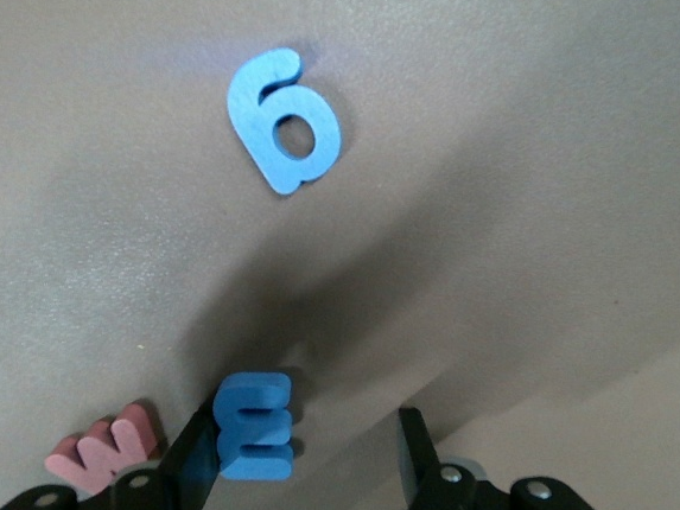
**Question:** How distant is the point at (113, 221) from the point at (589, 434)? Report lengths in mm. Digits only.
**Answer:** 166

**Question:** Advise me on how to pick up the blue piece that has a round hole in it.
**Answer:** Grip it gently by its outer edges and lift it straight up, so it isn't squashed or bent.

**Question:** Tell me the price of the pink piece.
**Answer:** I can't tell what the pink piece cost from a photo.

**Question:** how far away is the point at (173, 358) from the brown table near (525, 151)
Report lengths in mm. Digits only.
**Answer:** 121

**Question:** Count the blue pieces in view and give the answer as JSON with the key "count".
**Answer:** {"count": 2}

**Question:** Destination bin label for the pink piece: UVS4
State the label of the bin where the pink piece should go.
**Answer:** The pink piece should go in the bin labelled UVS4.

